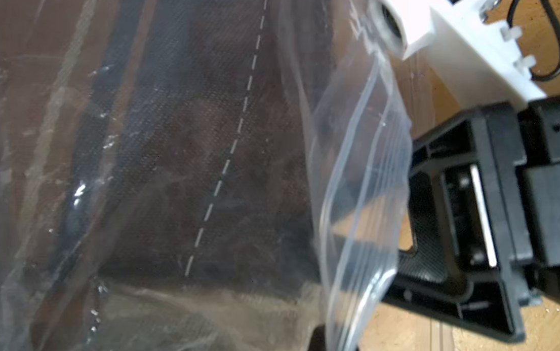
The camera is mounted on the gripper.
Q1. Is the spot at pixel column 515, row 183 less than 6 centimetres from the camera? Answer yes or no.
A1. no

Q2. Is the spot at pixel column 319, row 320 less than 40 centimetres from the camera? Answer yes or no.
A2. yes

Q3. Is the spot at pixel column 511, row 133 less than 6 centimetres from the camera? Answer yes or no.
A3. no

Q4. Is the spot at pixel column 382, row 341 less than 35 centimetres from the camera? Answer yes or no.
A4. yes

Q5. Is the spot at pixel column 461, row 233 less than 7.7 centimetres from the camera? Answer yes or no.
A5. no

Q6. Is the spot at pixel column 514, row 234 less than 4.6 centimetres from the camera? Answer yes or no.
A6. no

